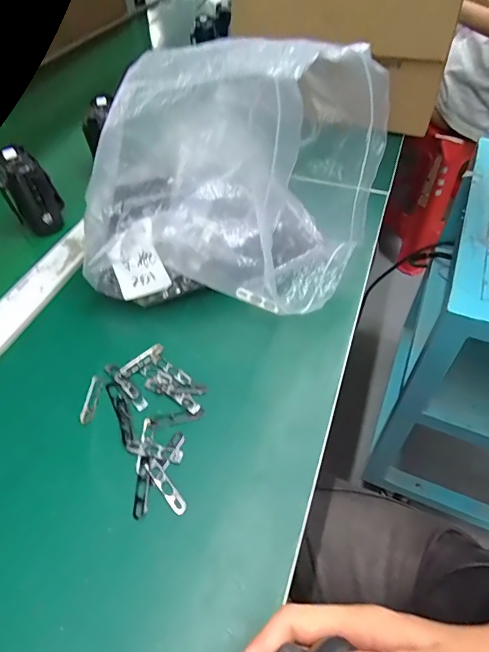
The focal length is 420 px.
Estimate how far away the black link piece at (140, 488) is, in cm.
30.4
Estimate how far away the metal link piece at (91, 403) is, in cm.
35.4
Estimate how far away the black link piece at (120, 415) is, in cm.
34.1
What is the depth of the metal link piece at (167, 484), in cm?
30.5
